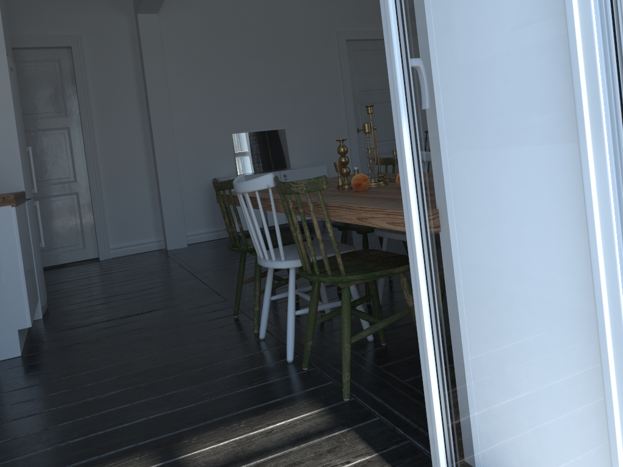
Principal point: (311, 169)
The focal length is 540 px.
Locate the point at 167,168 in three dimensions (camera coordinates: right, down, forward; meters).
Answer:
(-1.62, -0.01, 6.02)

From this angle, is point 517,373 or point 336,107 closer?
point 336,107

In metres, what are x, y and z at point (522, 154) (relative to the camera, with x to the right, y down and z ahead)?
(6.10, -0.45, 15.51)

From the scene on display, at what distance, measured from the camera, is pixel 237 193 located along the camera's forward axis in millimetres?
2551

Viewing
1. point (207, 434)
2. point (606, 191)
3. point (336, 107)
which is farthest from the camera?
point (336, 107)

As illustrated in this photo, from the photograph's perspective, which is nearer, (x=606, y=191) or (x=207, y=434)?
(x=606, y=191)

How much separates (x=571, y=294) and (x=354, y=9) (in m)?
11.4

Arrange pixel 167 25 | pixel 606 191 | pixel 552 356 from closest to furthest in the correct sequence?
pixel 606 191 < pixel 167 25 < pixel 552 356

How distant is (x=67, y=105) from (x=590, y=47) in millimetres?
5928

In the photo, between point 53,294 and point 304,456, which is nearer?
point 304,456

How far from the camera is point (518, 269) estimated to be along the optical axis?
14965 mm

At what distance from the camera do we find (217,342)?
275 cm

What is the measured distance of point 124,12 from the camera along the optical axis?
6.05 meters

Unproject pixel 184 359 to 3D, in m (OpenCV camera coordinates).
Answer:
(-0.61, 0.91, 2.57)

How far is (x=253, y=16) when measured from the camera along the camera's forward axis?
669 cm

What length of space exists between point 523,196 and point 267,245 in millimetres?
14039

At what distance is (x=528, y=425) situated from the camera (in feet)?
44.1

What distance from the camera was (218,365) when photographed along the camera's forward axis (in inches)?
95.8

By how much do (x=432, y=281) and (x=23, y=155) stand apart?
1219cm

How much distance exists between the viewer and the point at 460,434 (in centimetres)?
1280

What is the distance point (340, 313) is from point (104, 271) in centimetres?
358

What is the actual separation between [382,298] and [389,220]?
1697mm

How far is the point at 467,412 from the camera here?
518 inches
